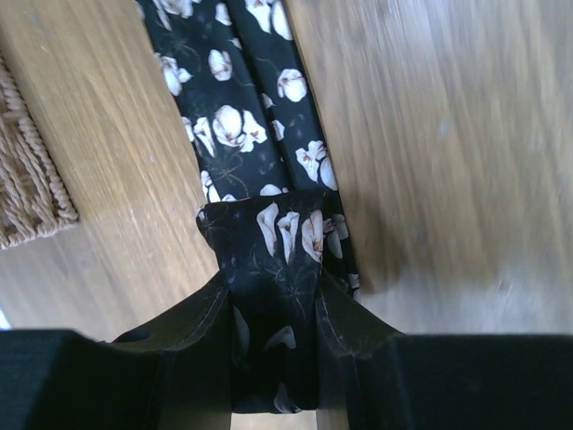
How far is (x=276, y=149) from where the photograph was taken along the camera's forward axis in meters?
0.143

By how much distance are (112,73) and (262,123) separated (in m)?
0.104

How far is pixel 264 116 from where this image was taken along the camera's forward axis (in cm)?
14.1

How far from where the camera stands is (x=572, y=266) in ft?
0.365

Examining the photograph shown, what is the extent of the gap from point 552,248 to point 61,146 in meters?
0.274

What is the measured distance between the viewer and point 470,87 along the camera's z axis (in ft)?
0.359

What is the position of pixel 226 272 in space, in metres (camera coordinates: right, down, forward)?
(-0.019, 0.018, 0.112)

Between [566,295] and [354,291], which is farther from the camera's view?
[354,291]

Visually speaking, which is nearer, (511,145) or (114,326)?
(511,145)

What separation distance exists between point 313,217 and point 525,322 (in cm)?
8.5

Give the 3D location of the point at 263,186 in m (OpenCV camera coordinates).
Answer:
(-0.009, -0.012, 0.149)

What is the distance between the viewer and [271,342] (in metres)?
0.104

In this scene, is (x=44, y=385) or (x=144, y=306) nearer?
(x=44, y=385)

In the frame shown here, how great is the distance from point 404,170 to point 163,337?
9.6 centimetres

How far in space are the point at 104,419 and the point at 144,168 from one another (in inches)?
7.12

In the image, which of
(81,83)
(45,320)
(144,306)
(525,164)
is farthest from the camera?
(45,320)

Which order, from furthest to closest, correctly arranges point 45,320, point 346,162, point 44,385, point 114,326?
1. point 45,320
2. point 114,326
3. point 346,162
4. point 44,385

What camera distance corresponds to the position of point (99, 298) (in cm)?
29.5

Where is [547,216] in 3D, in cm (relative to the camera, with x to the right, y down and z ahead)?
(8.1, 0.1, 11.0)

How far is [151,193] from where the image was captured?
21.0cm

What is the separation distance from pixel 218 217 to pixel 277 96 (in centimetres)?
5.3

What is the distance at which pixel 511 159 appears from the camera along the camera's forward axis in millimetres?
110

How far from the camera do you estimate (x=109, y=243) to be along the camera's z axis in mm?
256
